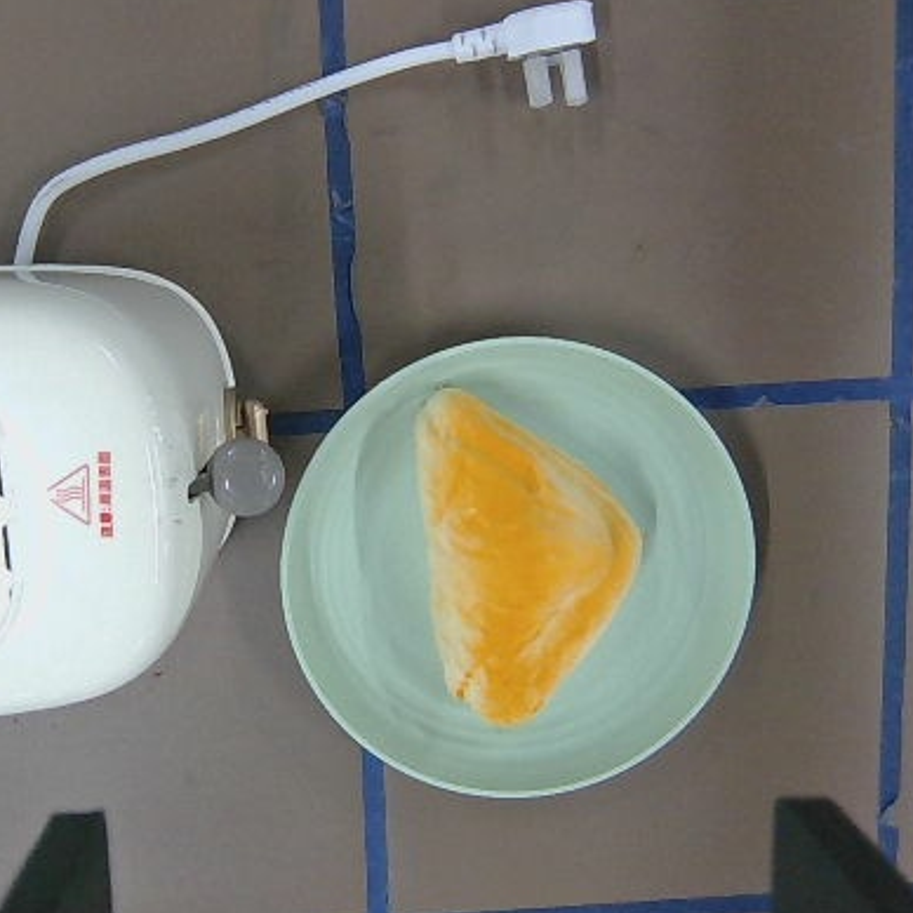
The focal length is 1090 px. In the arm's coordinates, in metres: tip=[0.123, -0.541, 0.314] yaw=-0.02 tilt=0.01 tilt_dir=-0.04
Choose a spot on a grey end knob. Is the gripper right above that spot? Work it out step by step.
Grey end knob: at (241, 478)
Going straight down, the gripper lands at: (374, 501)
Offset right in the picture ≈ -0.044 m
Offset up in the picture ≈ 0.029 m
Picture right, in the arm's axes = (cos(yaw), sin(yaw)) = (cos(-0.02), sin(-0.02)) = (1.000, -0.020)
Picture up, in the arm's axes = (-sin(yaw), cos(yaw)) = (0.020, 1.000)
Move = offset right × picture right + offset up × picture up = -0.044 × (1.000, -0.020) + 0.029 × (0.020, 1.000) = (-0.043, 0.030) m
New position = tip + move = (0.123, -0.541) + (-0.043, 0.030) = (0.080, -0.511) m
Length of the move = √((-0.043)² + 0.030²) = 0.052 m
Lined up (within 0.02 m)? 0.052 ≥ 0.02, so no
